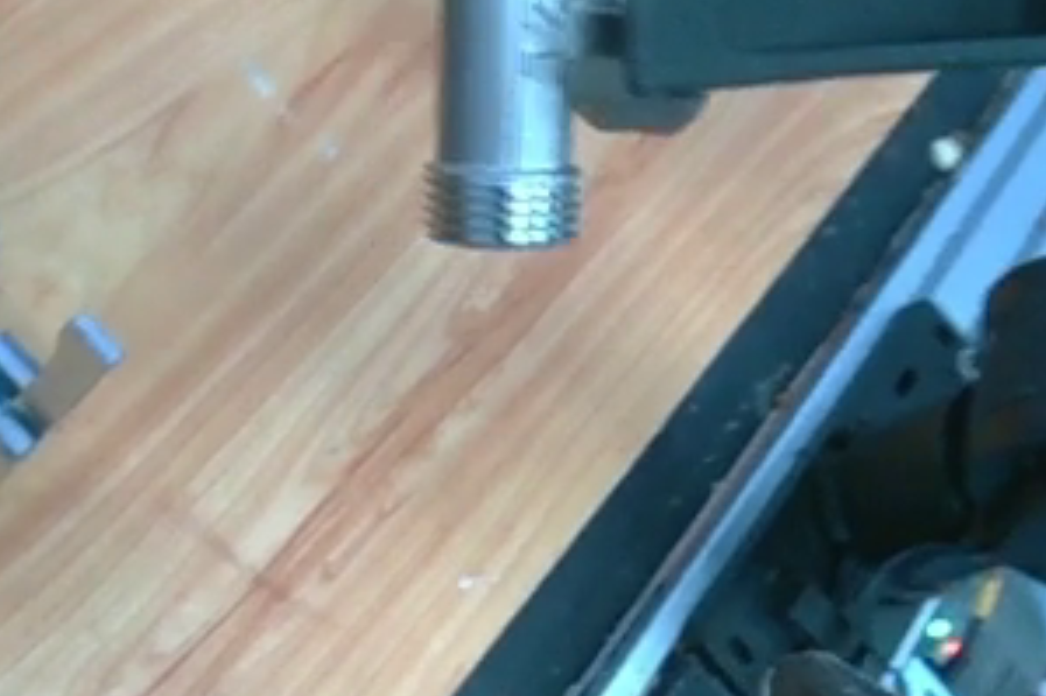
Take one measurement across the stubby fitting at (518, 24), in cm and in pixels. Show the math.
Physical size ≈ 1.5 cm
Edges: (442, 23), (568, 25)
Size in the image = sqrt((568 - 442)^2 + (25 - 23)^2) = 126 px
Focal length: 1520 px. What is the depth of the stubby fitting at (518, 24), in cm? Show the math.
Depth = focal length * physical size / size in the image = 1520 * 1.5 / 126 = 18.1 cm
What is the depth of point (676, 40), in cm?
18.1
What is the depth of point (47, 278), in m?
0.434
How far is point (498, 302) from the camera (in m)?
0.507
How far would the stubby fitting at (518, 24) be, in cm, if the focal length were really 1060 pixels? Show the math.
Depth = focal length * physical size / size in the image = 1060 * 1.5 / 126 = 12.6 cm
